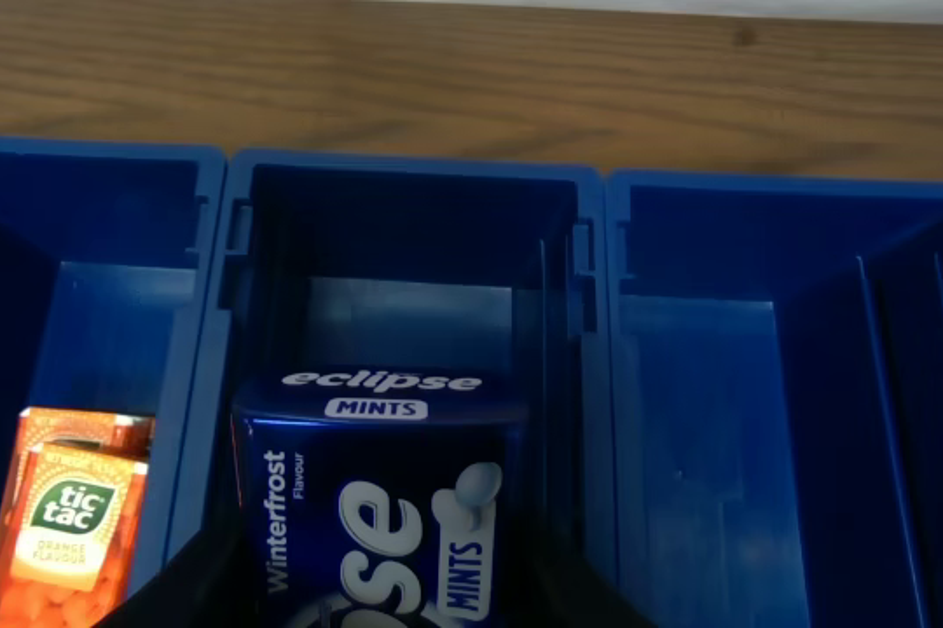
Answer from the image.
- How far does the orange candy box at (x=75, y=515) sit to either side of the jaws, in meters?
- Left 0.094 m
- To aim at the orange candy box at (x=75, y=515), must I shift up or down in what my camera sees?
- Down
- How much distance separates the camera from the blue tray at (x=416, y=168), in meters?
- 0.156 m
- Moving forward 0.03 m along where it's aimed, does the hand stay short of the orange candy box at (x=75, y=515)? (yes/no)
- Yes
